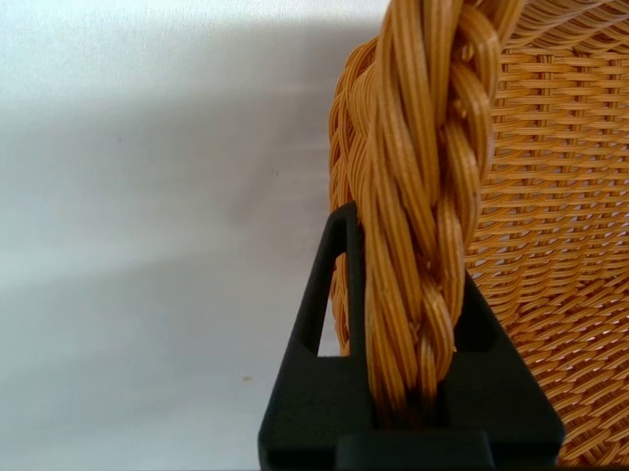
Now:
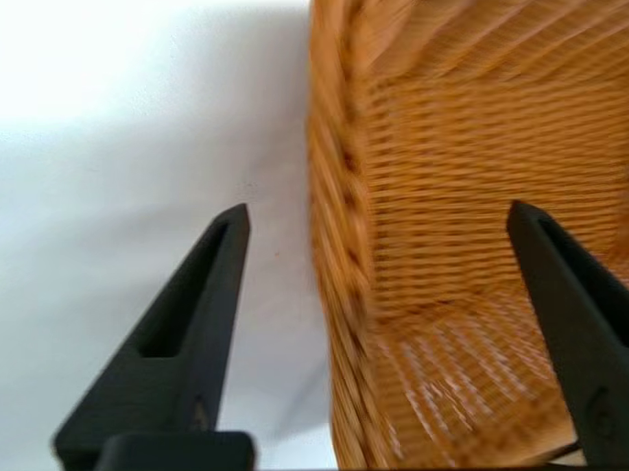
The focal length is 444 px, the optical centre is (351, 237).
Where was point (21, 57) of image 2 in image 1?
[3, 32]
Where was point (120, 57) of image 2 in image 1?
[119, 34]
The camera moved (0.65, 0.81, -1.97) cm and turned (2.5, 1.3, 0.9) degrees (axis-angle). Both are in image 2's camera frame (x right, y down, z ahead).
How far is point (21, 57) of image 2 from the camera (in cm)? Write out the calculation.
Same point in image 1: (3, 32)
Lens distortion: small
Without the rotation = (3, 32) rotated by (-2.5, -1.3, -0.9) degrees = (-10, 57)
Disparity in x = -10 - 21 = -31 px
Pixels from centre = -10 - 351 = -361 px
Depth = (focal length · move right - pixels from centre · move ahead) / disparity = (444 · 0.65 - (-361) · (-1.97)) / (-31) = (288.6 - 711.17) / (-31) = -422.57 / (-31) = 13.6 cm
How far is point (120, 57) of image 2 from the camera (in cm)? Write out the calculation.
Same point in image 1: (119, 34)
Lens distortion: small
Without the rotation = (119, 34) rotated by (-2.5, -1.3, -0.9) degrees = (107, 58)
Disparity in x = 107 - 120 = -13 px
Pixels from centre = 107 - 351 = -244 px
Depth = (focal length · move right - pixels from centre · move ahead) / disparity = (444 · 0.65 - (-244) · (-1.97)) / (-13) = (288.6 - 480.68) / (-13) = -192.08 / (-13) = 14.8 cm
